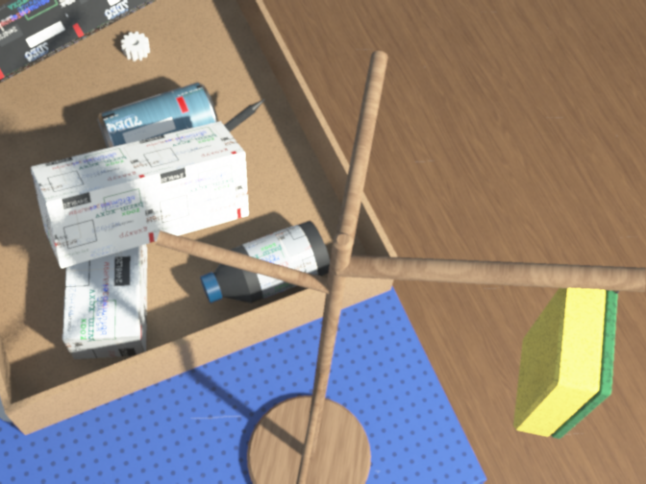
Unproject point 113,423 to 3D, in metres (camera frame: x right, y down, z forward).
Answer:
(-0.207, 0.180, 0.909)

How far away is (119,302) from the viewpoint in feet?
2.952

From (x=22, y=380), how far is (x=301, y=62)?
1.328 metres

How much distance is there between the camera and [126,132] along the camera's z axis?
0.983m

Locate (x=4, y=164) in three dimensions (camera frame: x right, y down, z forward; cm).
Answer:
(-35.8, -8.7, 103.0)

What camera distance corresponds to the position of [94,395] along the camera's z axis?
2.905 feet

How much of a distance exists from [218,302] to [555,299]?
0.536 m

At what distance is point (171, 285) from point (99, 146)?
0.196 m

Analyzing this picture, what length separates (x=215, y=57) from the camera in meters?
1.112

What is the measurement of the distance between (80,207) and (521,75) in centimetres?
148.2

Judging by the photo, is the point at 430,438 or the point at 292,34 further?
the point at 292,34

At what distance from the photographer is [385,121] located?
204.2 centimetres

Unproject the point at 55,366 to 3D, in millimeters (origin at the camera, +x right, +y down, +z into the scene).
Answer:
(-271, 126, 928)

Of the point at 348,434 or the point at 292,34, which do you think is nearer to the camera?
the point at 348,434

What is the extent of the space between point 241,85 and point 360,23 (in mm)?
1133

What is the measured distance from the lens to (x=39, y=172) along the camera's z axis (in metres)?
0.874

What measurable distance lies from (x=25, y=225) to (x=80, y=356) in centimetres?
17.1

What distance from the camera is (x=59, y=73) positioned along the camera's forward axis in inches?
42.88

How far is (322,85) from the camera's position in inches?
81.76

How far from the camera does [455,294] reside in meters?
1.862
